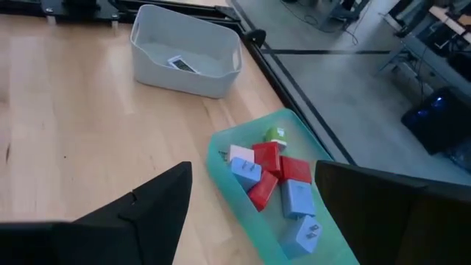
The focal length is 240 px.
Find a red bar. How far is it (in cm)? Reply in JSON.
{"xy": [260, 192], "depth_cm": 33.9}
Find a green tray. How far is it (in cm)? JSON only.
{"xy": [283, 118], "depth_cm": 44.5}
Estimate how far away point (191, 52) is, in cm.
53.3
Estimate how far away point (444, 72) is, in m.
2.343
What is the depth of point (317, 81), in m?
2.323
